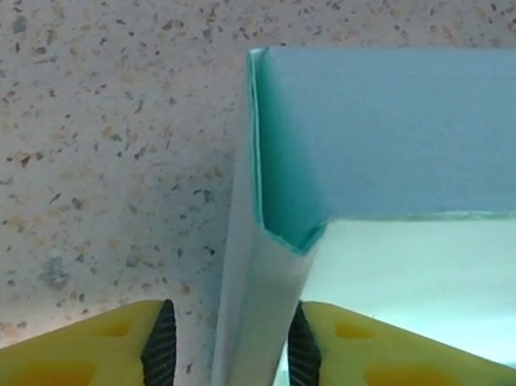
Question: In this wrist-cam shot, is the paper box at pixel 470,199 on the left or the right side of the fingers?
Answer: right

